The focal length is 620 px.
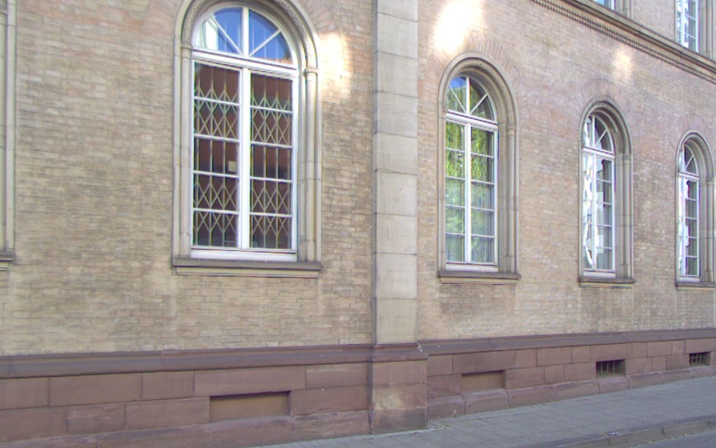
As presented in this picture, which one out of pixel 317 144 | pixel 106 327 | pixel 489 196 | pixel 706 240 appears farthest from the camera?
pixel 706 240

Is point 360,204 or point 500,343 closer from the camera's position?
point 360,204

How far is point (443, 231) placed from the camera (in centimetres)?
847

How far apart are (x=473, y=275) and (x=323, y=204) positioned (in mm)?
2548

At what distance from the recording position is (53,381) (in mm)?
5426

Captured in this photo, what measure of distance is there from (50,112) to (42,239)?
3.56 ft

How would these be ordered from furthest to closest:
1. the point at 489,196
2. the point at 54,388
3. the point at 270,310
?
the point at 489,196
the point at 270,310
the point at 54,388

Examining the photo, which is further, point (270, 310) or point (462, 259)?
point (462, 259)

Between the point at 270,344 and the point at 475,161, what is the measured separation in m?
4.37

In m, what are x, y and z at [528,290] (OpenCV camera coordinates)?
(2.50, 0.94, 8.87)

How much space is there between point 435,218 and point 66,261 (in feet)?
14.0

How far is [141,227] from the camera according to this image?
19.3 ft

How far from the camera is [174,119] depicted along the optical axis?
6.21m

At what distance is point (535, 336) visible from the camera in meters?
8.79

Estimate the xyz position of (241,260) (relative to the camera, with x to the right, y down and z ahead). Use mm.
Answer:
(-1173, 361, 6243)

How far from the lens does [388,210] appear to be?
7.07m

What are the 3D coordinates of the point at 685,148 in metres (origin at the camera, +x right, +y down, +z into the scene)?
(6.61, -1.45, 12.38)

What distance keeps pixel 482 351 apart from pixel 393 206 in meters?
2.46

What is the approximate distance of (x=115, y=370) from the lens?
18.3 ft

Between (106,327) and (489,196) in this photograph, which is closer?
(106,327)

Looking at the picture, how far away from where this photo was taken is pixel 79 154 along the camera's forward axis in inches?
225

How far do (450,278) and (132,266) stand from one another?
3970 millimetres

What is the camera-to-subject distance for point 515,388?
8.39 meters
